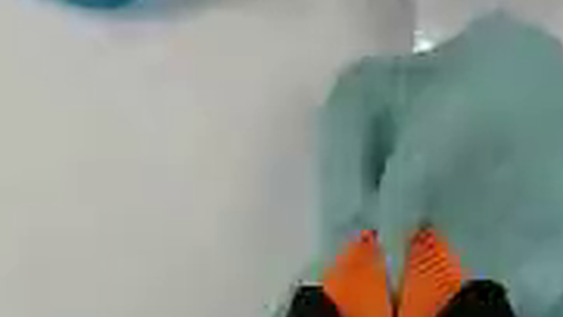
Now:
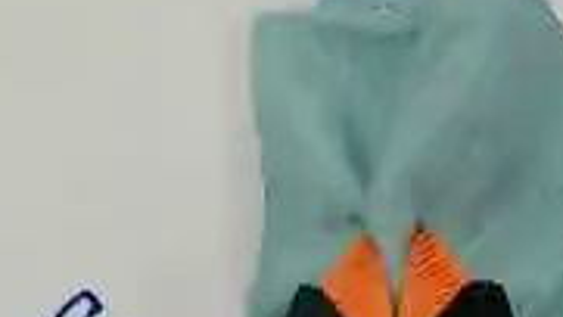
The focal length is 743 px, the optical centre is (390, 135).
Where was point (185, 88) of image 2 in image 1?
out of view
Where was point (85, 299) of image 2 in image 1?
out of view
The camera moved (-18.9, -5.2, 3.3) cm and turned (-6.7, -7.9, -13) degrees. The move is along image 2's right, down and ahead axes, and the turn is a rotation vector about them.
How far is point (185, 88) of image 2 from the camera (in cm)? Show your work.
Match in image 1: out of view, so can't triangulate
Depth: about 28.0 cm
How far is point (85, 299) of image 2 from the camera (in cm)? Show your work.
Match in image 1: out of view, so can't triangulate
Depth: about 24.6 cm
